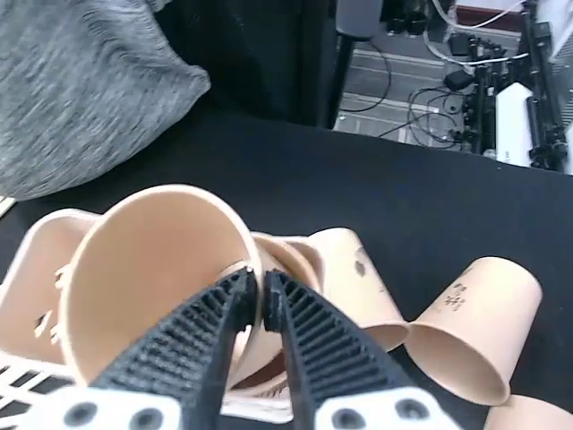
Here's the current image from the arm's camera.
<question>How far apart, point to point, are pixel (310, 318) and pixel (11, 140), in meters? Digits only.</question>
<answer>0.330</answer>
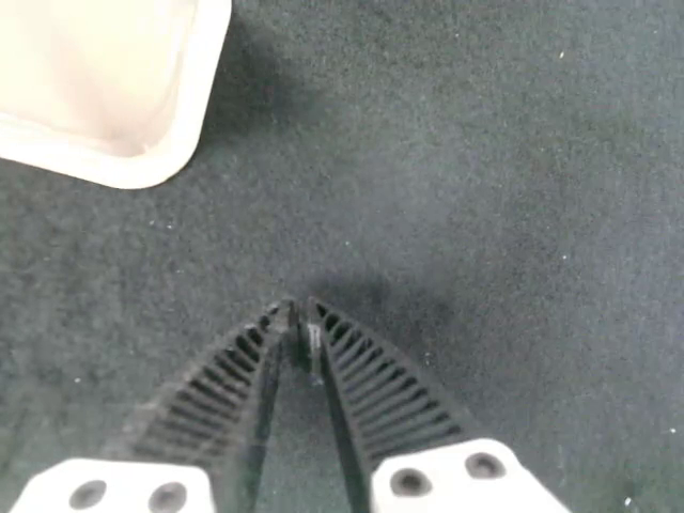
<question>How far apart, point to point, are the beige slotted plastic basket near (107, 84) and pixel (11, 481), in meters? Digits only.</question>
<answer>0.103</answer>
